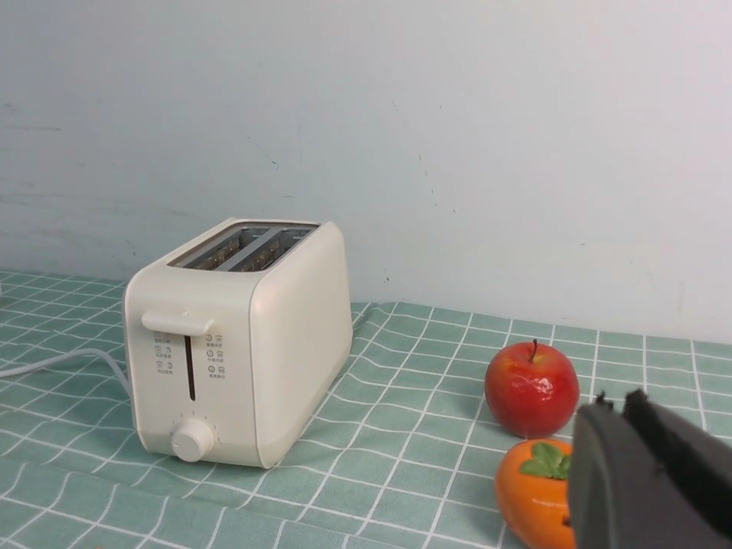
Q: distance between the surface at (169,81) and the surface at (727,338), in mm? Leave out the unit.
766

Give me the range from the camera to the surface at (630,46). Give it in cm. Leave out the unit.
74.8

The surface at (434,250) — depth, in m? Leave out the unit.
0.898

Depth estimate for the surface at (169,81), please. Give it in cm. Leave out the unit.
92.8

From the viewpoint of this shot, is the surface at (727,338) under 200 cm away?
Yes.

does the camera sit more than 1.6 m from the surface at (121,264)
No.

